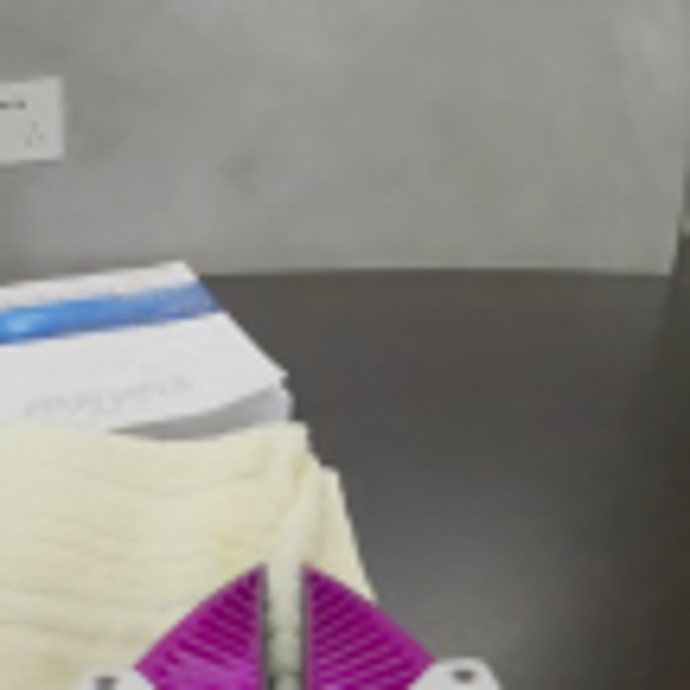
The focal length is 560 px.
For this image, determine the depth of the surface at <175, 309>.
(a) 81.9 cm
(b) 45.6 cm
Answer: (b) 45.6 cm
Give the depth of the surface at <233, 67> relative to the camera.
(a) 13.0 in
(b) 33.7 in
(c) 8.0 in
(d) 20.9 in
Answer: (d) 20.9 in
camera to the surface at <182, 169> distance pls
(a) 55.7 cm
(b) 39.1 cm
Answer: (a) 55.7 cm
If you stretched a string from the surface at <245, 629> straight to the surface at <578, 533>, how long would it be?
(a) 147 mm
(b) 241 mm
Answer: (b) 241 mm
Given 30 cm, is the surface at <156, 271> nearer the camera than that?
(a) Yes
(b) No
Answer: (b) No
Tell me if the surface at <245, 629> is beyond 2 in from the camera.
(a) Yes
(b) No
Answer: (a) Yes
